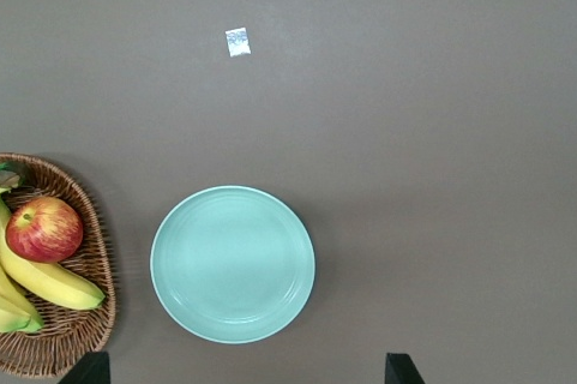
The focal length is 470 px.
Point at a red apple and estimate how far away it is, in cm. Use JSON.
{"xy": [43, 231], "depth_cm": 49.9}
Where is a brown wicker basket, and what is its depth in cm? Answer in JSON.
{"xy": [47, 353], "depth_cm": 58.6}
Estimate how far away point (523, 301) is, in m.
0.591
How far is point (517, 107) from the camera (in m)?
0.552
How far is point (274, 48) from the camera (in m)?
0.541
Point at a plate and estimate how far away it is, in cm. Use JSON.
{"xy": [233, 253], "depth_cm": 57.9}
